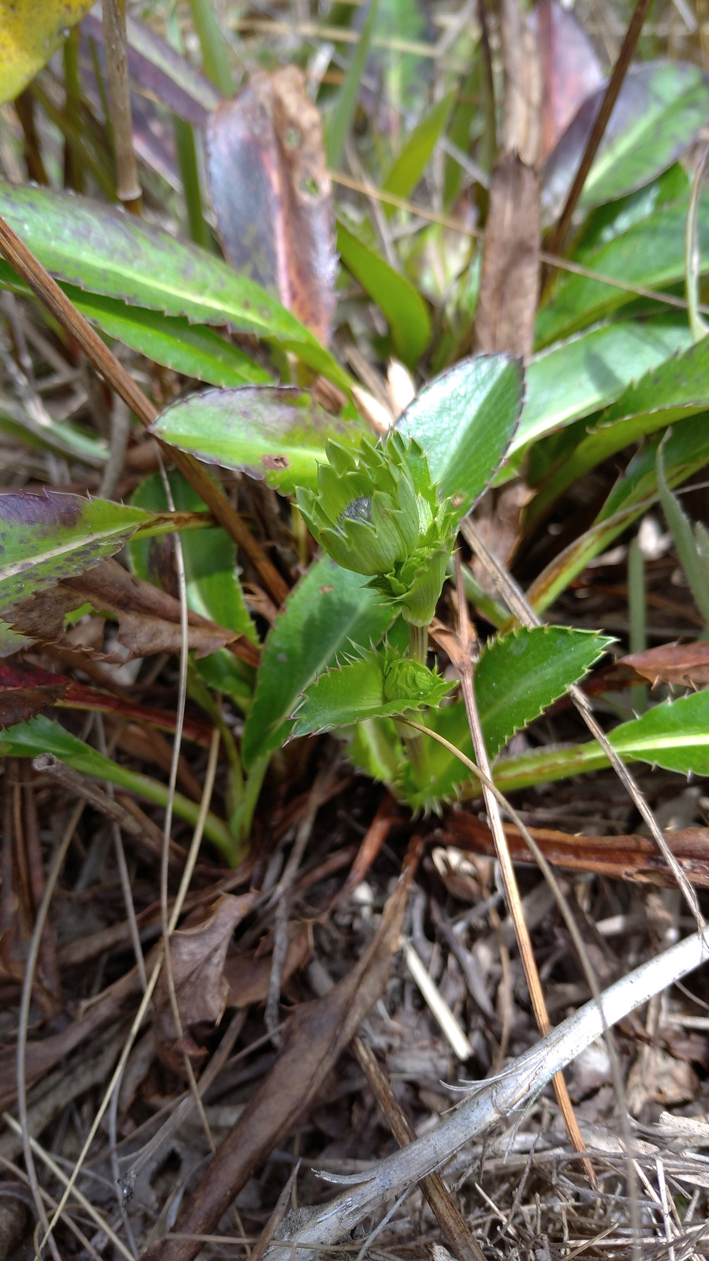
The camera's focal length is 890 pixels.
(1) what is distance of the leaf with brown edge located at [275, 194] to the camera
[cm]
Solution: 16.1
(2) what is distance of the brown twig located at [511, 870] to the camera
[cm]
Solution: 12.0
(3) what is distance of the surface at [213, 941] to the camera
[cm]
Solution: 12.9
(4) what is distance of the surface at [509, 263] to the camera
[cm]
Solution: 15.5
(5) what is distance of the surface at [116, 1024] to the camera
[cm]
Solution: 13.6
(6) what is distance of the surface at [316, 238] to the camera
[cm]
Solution: 15.9
(7) The surface at [316, 238] from the leaf with brown edge located at [275, 194], distance in cm?
Solution: 1.2
